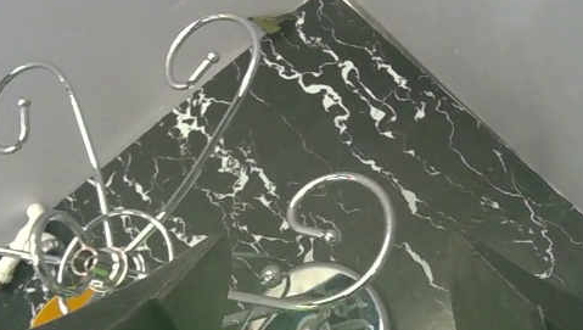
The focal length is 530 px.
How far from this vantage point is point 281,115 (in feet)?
2.081

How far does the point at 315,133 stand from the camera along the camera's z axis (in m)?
0.609

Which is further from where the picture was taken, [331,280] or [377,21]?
[377,21]

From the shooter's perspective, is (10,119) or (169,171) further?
(169,171)

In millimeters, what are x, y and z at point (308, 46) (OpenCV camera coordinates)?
(23, -146, 661)

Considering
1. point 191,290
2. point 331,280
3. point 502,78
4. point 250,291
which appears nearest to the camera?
point 191,290

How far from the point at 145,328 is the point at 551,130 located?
1.254 ft

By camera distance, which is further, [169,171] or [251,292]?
[169,171]

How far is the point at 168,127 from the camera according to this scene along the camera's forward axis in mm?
685

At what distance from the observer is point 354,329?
19.69 inches

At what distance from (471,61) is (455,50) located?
0.067 feet

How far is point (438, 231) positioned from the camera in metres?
0.515

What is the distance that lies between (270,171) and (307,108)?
8.6cm

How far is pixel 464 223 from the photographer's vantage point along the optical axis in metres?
0.509

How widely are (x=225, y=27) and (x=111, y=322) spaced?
0.606 m

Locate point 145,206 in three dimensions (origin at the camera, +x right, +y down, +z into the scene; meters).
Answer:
(-0.172, 0.050, 0.648)

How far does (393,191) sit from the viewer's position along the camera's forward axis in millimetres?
548

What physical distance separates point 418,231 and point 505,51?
0.216 meters

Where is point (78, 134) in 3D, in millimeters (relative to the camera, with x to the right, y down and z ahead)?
(-250, -36, 654)

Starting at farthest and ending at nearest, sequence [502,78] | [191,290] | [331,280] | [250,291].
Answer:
[250,291] > [331,280] > [502,78] > [191,290]

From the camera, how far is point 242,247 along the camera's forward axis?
0.582 metres

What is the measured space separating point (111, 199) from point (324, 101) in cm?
28.8

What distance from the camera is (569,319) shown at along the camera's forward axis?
0.079 m
